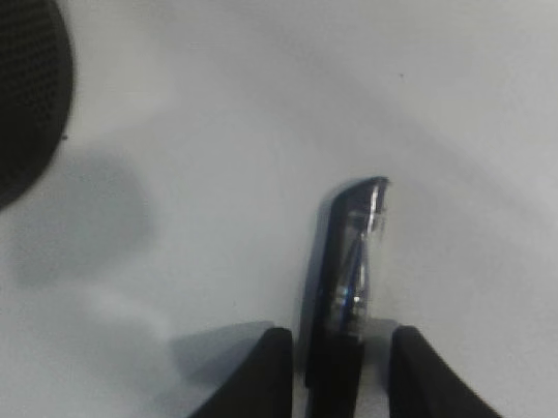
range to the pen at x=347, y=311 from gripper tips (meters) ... 0.014
